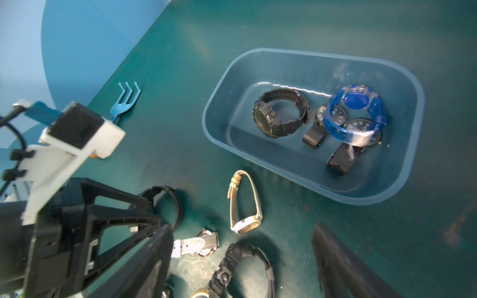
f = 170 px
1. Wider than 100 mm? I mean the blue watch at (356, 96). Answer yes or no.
No.
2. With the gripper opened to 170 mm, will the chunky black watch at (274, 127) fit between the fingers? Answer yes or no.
Yes.
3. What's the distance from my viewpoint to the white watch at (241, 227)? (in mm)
209
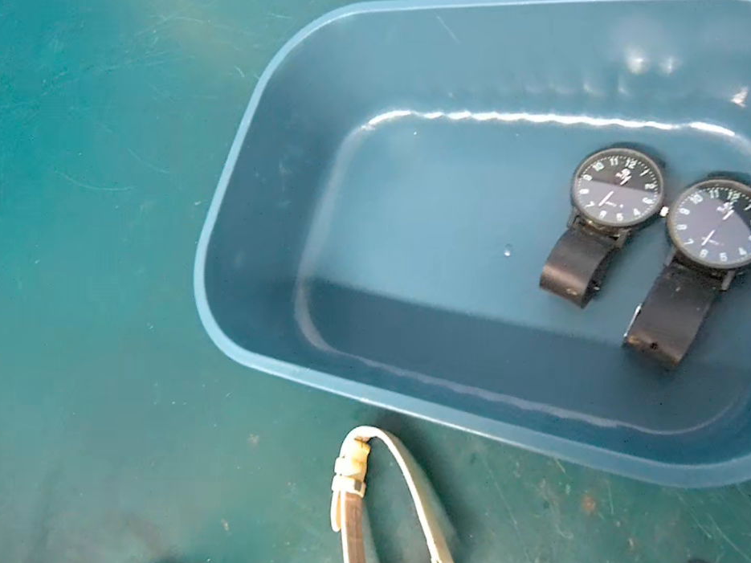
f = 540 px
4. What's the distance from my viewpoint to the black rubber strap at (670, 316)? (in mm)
209
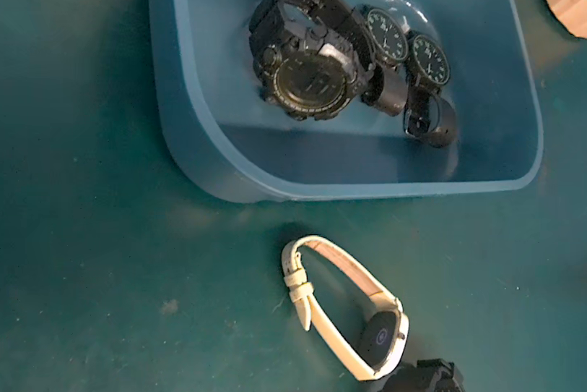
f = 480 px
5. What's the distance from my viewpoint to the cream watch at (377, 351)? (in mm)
250
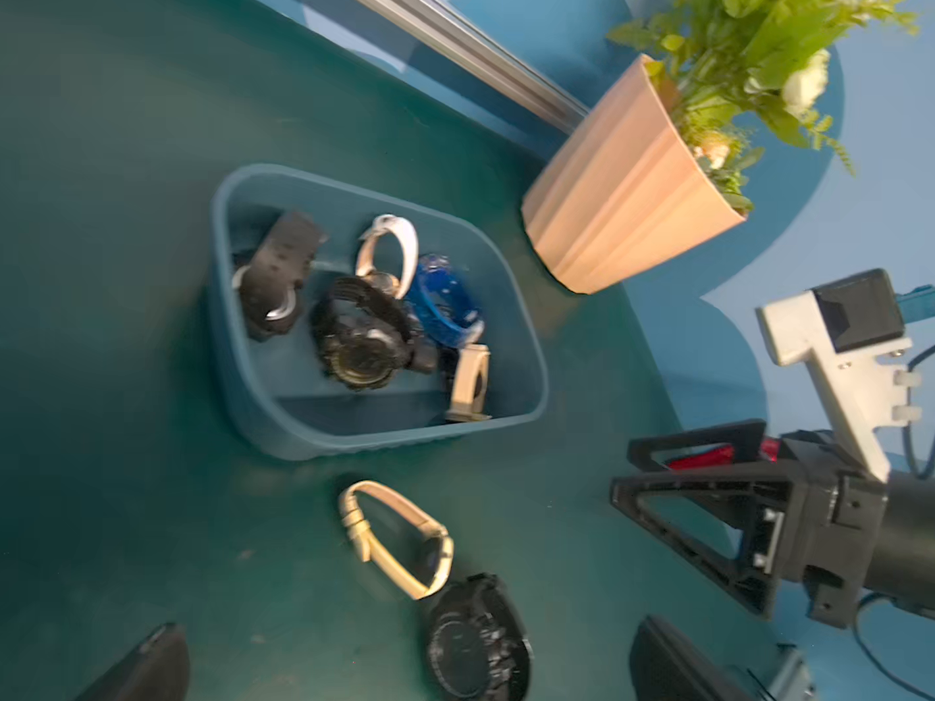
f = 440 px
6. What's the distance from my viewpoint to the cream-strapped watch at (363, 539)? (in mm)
257
